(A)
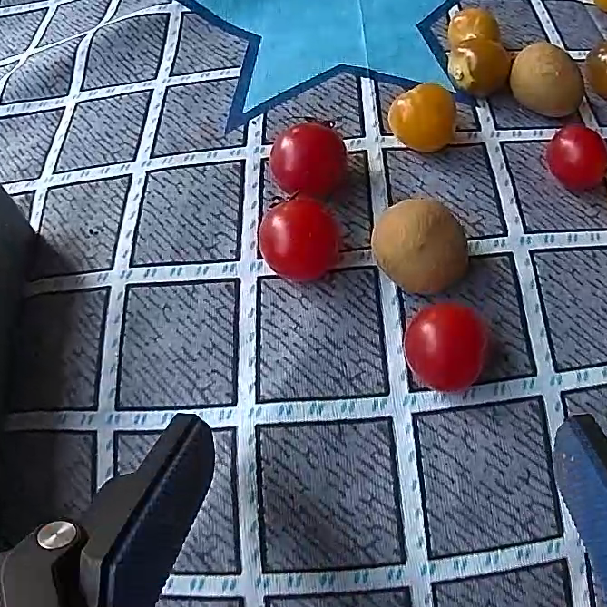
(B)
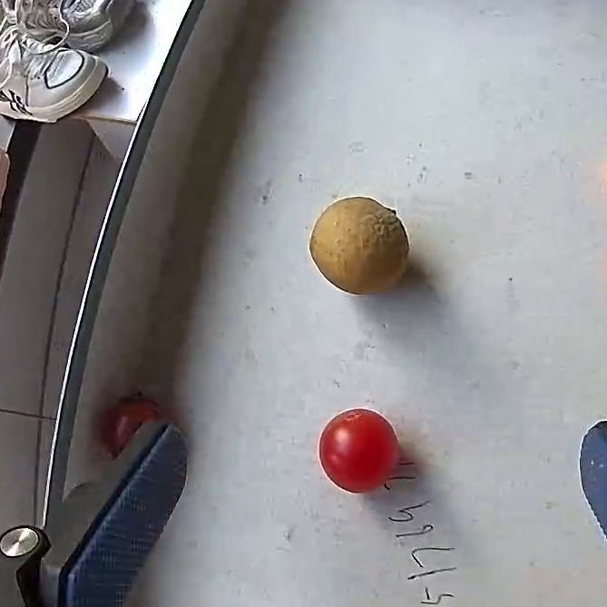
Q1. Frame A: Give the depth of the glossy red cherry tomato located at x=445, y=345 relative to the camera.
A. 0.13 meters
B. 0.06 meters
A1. A.

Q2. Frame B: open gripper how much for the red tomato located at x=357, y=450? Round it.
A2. 0.02 meters

